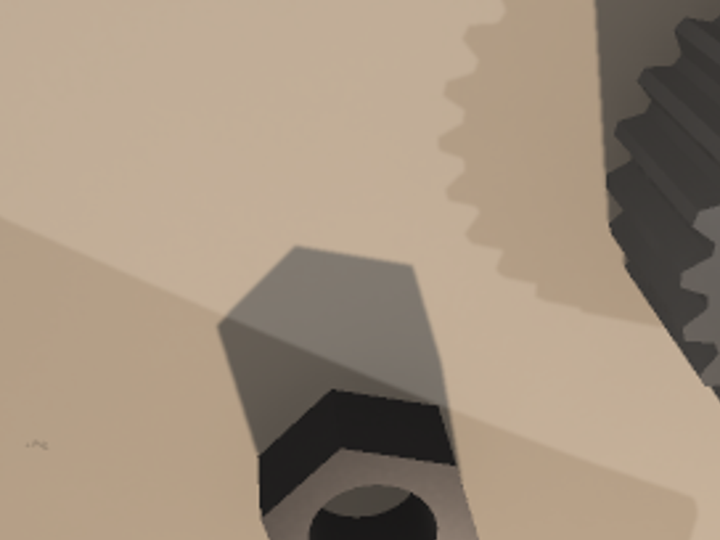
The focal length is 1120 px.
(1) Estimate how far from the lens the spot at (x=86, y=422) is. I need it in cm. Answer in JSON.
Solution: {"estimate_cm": 11.0}
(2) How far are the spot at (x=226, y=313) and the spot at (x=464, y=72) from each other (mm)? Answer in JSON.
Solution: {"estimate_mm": 31}
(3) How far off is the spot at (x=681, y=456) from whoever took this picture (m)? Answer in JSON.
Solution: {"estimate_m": 0.120}
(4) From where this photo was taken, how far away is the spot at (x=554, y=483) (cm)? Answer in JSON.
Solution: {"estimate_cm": 12.0}
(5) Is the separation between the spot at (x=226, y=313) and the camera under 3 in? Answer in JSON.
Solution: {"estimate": false}
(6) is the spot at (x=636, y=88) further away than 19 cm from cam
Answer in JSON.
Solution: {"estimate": false}
